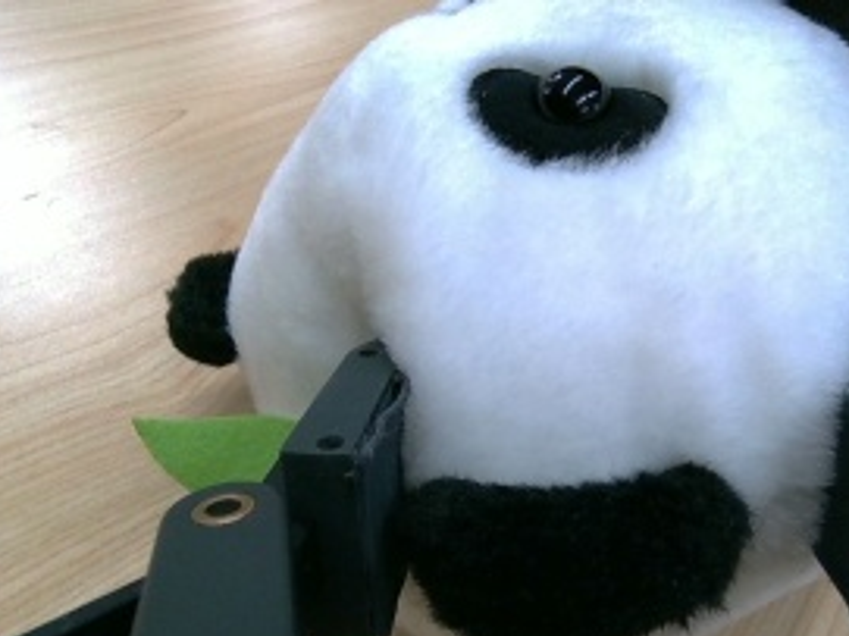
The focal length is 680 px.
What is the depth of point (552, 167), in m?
0.10
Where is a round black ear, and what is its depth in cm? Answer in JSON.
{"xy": [198, 321], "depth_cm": 15.8}
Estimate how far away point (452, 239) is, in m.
0.10
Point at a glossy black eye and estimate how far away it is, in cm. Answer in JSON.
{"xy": [571, 89], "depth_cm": 10.1}
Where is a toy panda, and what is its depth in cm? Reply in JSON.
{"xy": [656, 205], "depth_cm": 9.5}
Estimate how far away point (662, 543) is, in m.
0.10
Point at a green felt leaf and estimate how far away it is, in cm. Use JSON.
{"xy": [214, 449], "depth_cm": 13.1}
